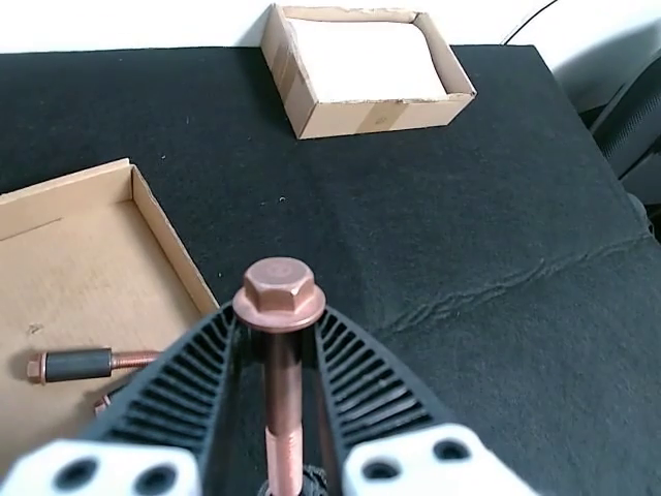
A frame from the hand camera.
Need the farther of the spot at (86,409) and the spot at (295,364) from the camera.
The spot at (86,409).
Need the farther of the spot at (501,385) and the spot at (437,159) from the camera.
The spot at (437,159).
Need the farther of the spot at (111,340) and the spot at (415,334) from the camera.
The spot at (415,334).
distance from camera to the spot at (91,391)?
28.8 centimeters.
